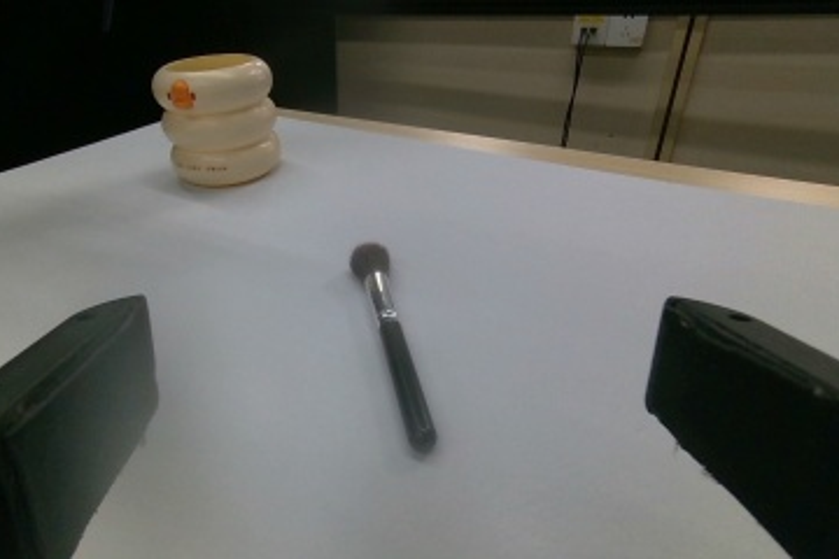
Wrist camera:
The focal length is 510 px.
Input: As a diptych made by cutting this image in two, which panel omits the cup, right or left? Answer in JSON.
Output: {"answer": "right"}
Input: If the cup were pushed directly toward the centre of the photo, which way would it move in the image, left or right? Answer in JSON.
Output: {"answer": "right"}
